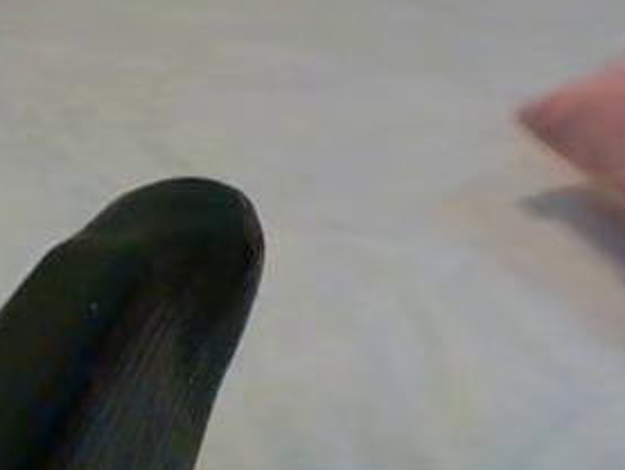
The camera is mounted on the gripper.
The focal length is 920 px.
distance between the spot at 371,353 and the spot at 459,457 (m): 0.06
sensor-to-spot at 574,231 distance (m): 0.45
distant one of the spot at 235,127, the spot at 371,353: spot at 235,127
